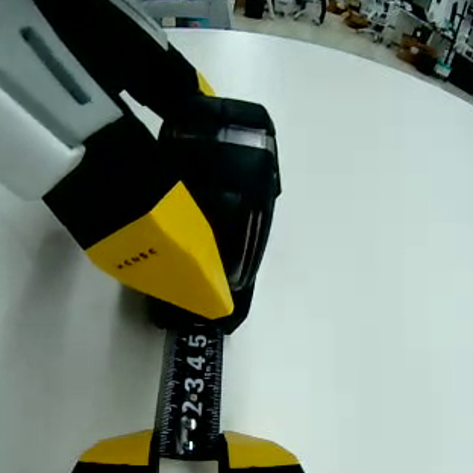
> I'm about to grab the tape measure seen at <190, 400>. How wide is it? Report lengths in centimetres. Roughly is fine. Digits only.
2
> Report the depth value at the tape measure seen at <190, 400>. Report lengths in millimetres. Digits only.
114
